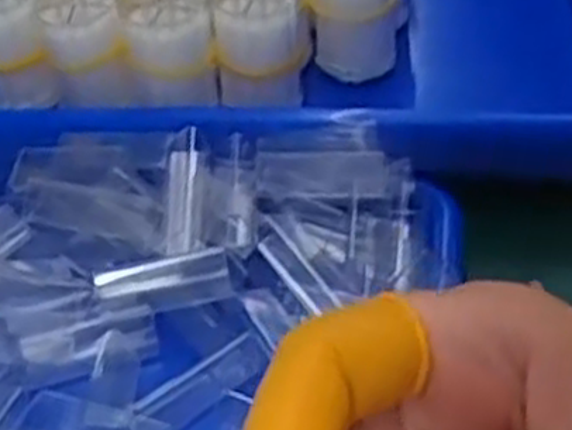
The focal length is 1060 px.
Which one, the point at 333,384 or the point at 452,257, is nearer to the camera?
the point at 333,384

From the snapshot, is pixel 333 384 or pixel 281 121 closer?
pixel 333 384

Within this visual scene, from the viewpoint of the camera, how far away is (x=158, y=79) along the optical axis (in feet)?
1.59

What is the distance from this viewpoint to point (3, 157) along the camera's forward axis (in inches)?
19.13

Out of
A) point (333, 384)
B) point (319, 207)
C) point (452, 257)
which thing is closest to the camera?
point (333, 384)

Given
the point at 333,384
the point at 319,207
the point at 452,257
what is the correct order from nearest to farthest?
the point at 333,384, the point at 452,257, the point at 319,207

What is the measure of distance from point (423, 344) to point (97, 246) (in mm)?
263

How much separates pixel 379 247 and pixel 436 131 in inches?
2.26

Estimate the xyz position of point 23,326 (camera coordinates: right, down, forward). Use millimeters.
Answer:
(-106, 45, 425)

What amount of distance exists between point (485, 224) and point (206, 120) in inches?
5.18

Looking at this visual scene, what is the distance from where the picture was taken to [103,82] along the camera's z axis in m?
0.50

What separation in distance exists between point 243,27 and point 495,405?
0.30 meters

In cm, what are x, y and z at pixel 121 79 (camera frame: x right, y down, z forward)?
(-7.7, -6.3, 49.2)

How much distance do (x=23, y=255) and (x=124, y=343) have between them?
6.3cm

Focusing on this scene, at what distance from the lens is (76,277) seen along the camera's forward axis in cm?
43.4

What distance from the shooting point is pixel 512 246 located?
47.1 cm

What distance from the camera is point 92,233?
17.48 inches

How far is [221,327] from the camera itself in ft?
1.40

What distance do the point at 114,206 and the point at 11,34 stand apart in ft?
0.35

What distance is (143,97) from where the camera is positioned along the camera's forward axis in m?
0.50

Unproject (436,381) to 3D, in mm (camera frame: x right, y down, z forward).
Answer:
(28, 31, 201)

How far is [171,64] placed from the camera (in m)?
0.48

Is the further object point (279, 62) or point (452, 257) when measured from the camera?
point (279, 62)
